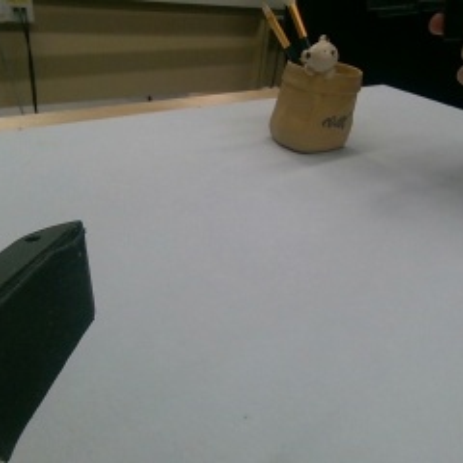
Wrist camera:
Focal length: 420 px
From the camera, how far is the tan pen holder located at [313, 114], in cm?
39.6 cm
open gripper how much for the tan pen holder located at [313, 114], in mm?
74 mm
